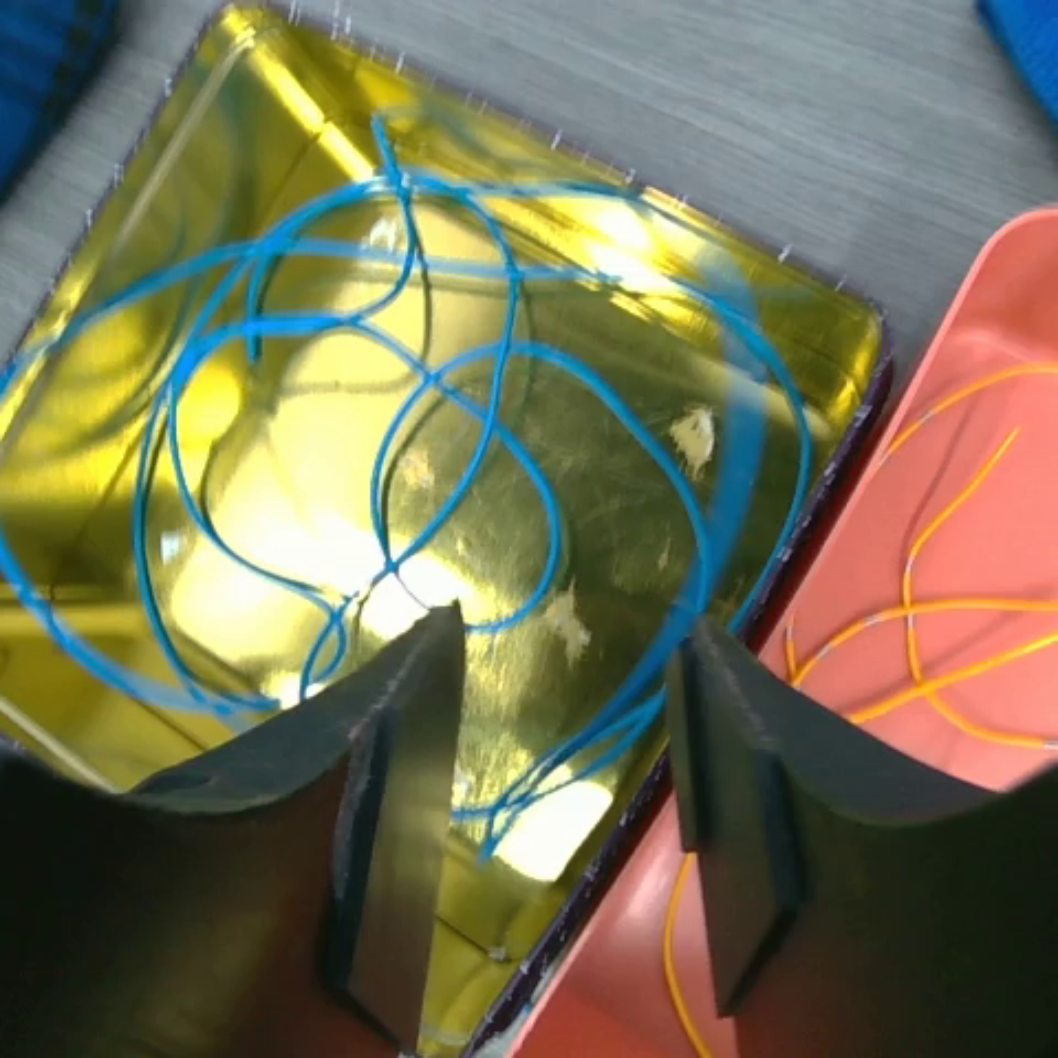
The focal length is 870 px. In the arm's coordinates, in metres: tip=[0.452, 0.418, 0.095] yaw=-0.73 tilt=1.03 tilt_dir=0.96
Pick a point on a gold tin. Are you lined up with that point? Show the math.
Gold tin: pixel (261, 126)
Going straight down, the gripper lands at: (623, 638)
Error right in the picture ≈ -0.087 m
Error up in the picture ≈ 0.126 m
Picture right, in the arm's axes = (cos(yaw), sin(yaw)) = (cos(-0.73), sin(-0.73)) = (0.745, -0.667)
Picture up, in the arm's axes = (-sin(yaw), cos(yaw)) = (0.667, 0.745)
Move = error right × picture right + error up × picture up = -0.087 × (0.745, -0.667) + 0.126 × (0.667, 0.745) = (0.019, 0.152) m
Target = tip + move = (0.452, 0.418) + (0.019, 0.152) = (0.471, 0.570) m
Length of the move = √(0.019² + 0.152²) = 0.153 m
Lined up (within 0.02 m)? 0.153 ≥ 0.02, so no
